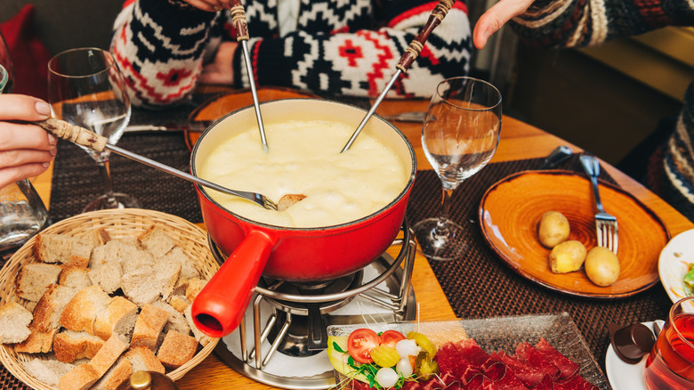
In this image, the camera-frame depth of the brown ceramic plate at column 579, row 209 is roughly 902 mm.
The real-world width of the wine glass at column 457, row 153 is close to 81 mm.
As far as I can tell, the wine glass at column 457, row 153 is 794 mm from the camera.
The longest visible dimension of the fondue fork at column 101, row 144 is 242 mm.
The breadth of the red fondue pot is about 249 mm.
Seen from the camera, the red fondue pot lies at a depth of 589 mm.
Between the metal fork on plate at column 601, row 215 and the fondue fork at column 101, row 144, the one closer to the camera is the fondue fork.
